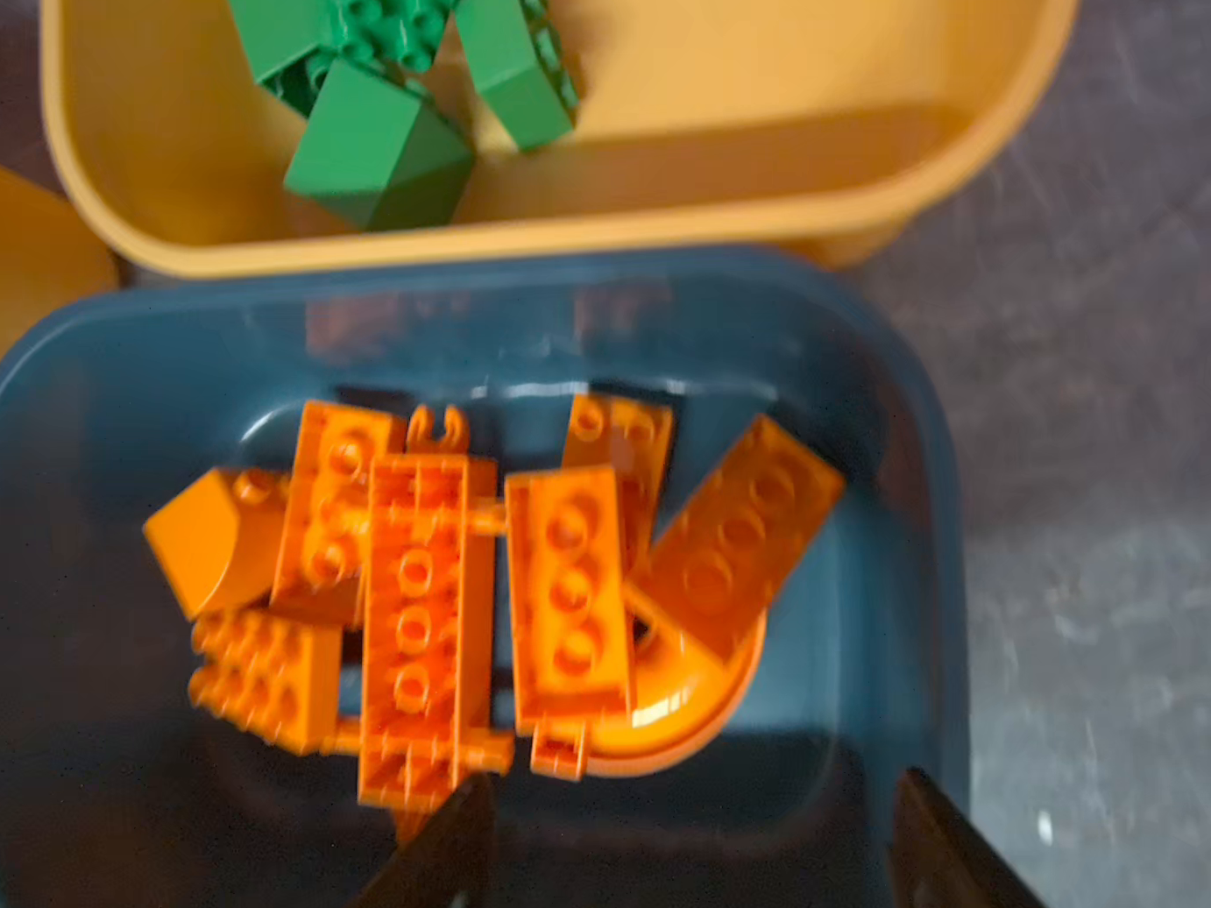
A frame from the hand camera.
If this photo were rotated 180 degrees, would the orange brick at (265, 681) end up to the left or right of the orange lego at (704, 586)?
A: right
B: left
A: right
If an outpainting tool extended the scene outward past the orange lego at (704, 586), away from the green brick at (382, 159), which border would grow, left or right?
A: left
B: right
B: right
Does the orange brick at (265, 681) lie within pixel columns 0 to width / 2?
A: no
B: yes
B: yes
